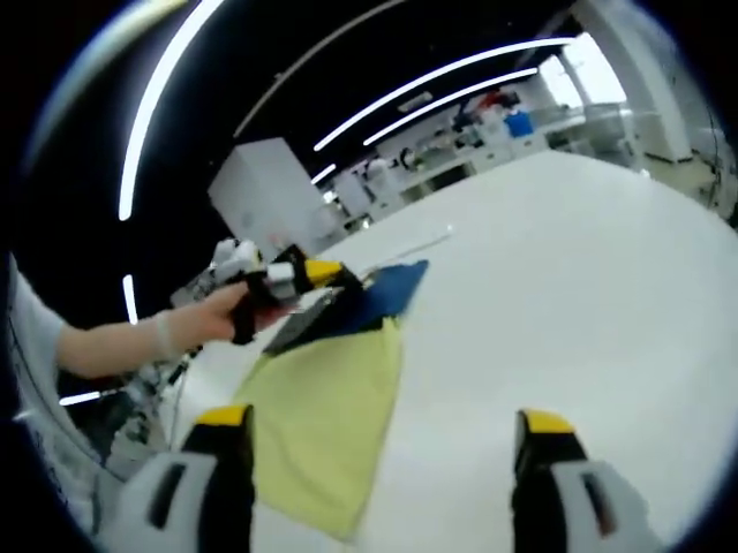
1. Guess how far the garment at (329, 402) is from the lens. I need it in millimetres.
Somewhere near 242 millimetres.
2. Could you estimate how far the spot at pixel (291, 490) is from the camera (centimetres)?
Roughly 15.7 centimetres.
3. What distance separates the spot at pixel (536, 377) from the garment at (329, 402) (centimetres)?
20.3 centimetres or so.
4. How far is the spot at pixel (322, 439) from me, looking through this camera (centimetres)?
Its depth is about 19.9 centimetres.
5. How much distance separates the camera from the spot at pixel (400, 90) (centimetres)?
Depth: 352.7 centimetres.
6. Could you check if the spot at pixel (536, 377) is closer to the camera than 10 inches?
yep
